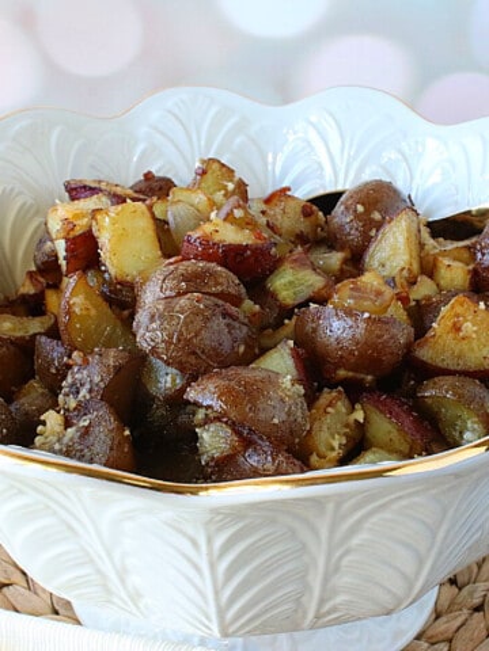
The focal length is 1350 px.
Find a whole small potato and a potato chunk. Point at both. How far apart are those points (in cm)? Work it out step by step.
Whole small potato: at (194, 332), depth ≈ 44.4 cm
Potato chunk: at (254, 402), depth ≈ 43.0 cm
Offset in the image plane ≈ 2.9 cm
Depth offset = 44.4 - 43.0 = 1.4 cm
Total distance = √(offset in the image plane² + depth offset²) = √(2.9² + 1.4²) = 3.2 cm
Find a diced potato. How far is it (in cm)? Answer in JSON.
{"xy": [231, 248], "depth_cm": 48.8}
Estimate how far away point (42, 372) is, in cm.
49.2
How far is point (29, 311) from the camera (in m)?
0.548
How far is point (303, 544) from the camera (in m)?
0.414
